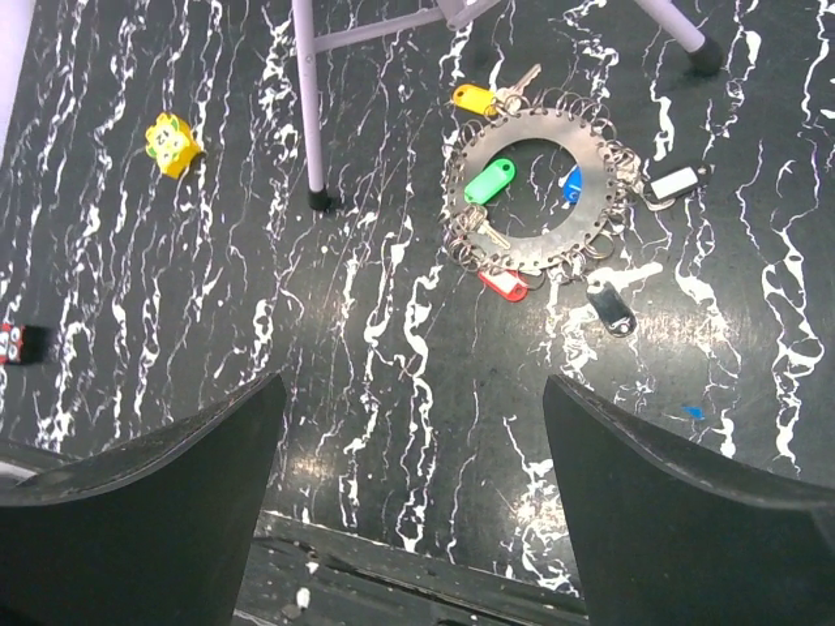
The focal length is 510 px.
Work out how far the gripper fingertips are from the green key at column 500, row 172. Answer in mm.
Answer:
326
